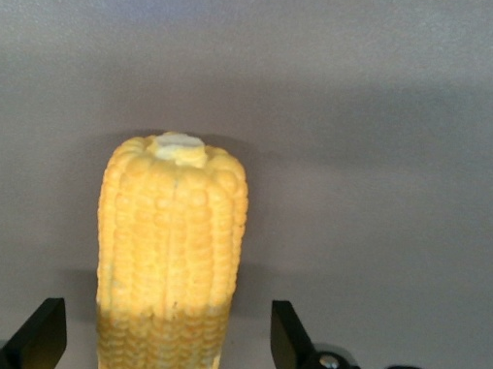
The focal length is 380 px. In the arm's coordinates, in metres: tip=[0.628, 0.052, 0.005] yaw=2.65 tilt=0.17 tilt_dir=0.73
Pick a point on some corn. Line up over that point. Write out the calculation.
Corn: at (173, 198)
Spot straight below the gripper: (171, 311)
Gap right in the image ≈ 0.006 m
Gap up in the image ≈ 0.065 m
Image right, in the arm's axes = (cos(yaw), sin(yaw)) = (cos(2.65), sin(2.65)) = (-0.882, 0.472)
Image up, in the arm's axes = (-sin(yaw), cos(yaw)) = (-0.472, -0.882)
Move = gap right × image right + gap up × image up = 0.006 × (-0.882, 0.472) + 0.065 × (-0.472, -0.882) = (-0.036, -0.054) m
Goal = tip + move = (0.628, 0.052) + (-0.036, -0.054) = (0.592, -0.002) m
Length of the move = √((-0.036)² + (-0.054)²) = 0.065 m
Lined up before the move (within 0.02 m)? 0.065 ≥ 0.02, so no
